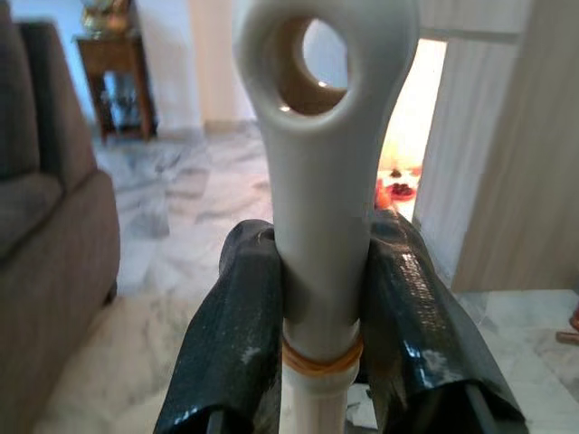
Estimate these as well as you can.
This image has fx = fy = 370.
(1) What distance separates the broom handle at 322,136 from the camera, in m? No need to be exact.
Solution: 0.06 metres
(2) In three-dimensional space, how far apart are the spot at pixel 554,33 and the broom handle at 322,136, in m? No need to be exact.
Solution: 1.05 metres
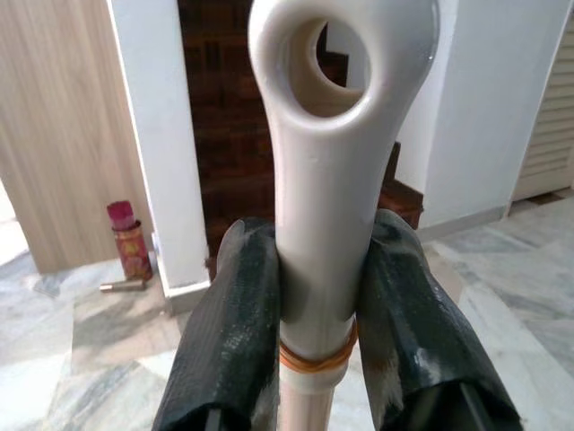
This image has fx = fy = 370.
(3) What distance separates the spot at pixel 57,20 from the camera, in m? No need to be exact.
Solution: 1.10 metres
(4) In three-dimensional space, how far apart are the broom handle at 334,171 and the spot at pixel 57,20, in m? No need to be exact.
Solution: 1.39 metres
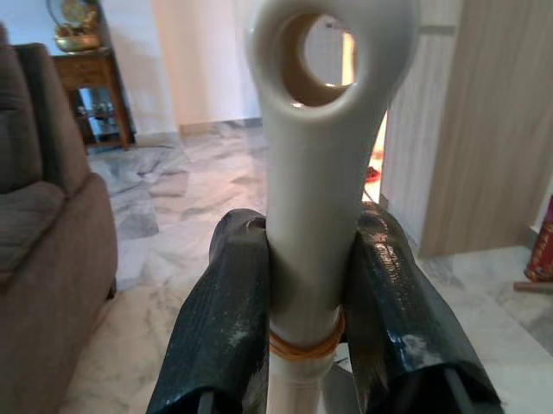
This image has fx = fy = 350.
(5) What distance separates the broom at 315,155 from the camera, in m? No need to be exact.
Solution: 0.06 metres
(6) In three-dimensional space, how far apart are the spot at pixel 294,116 and the spot at pixel 60,335, in m? No need to be exact.
Solution: 1.00 metres
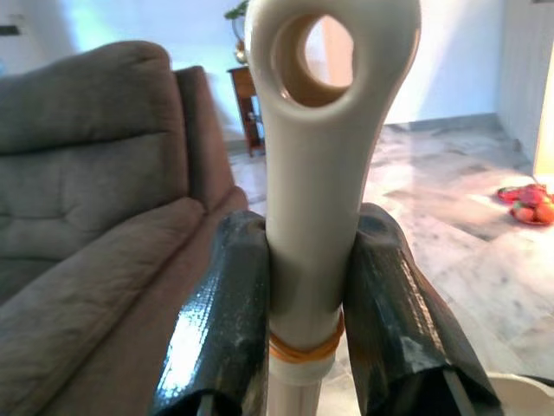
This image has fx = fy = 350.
(7) What distance separates the spot at pixel 392,37 from the camera, in m? No need to be exact.
Solution: 0.06 metres
(8) In three-dimensional space, how far apart are the broom handle at 312,156 and the spot at pixel 380,281, in m? No need to be exact.
Solution: 0.03 metres
